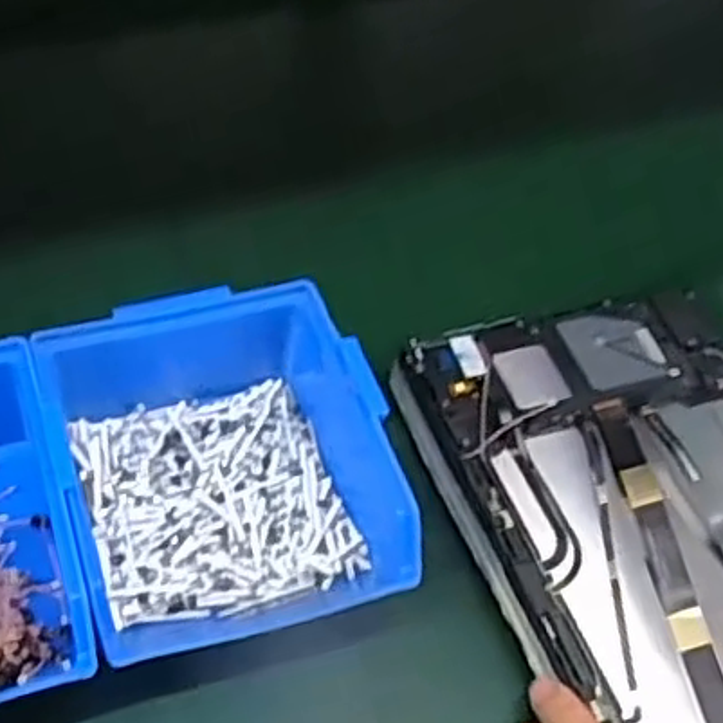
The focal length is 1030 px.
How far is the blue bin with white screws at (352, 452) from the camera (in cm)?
41.7
